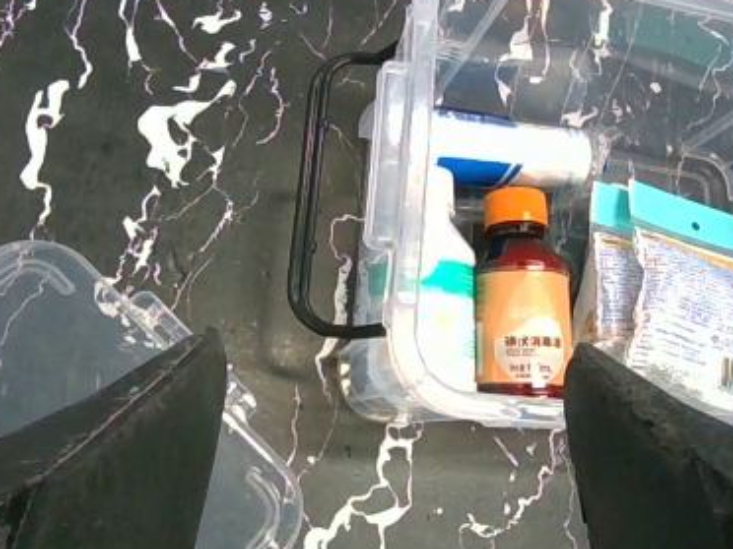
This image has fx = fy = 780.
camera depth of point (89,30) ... 35.6 cm
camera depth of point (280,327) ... 34.5 cm
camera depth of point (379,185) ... 24.4 cm
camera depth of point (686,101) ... 35.2 cm
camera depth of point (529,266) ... 32.8 cm
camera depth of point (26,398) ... 31.6 cm
